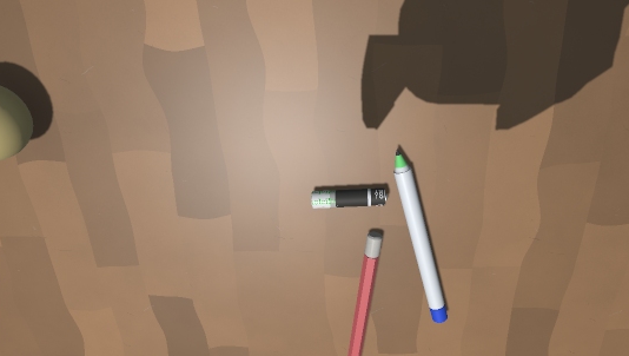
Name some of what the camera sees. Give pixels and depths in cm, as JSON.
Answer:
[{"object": "pen", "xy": [419, 238], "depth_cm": 25.8}, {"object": "battery", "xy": [349, 198], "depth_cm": 25.5}, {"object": "pencil", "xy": [362, 310], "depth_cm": 28.3}]

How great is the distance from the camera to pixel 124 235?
295 millimetres

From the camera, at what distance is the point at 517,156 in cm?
24.3

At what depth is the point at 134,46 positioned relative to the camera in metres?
0.250

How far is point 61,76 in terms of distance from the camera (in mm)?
261

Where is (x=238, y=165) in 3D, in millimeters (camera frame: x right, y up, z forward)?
(-44, 7, 267)

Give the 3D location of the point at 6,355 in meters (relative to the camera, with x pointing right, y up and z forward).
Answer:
(-0.233, -0.136, 0.346)

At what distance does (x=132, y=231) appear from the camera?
29.3cm

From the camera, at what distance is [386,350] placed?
30.4 cm

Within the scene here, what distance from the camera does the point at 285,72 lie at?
24.4 centimetres

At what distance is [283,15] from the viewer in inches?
9.22
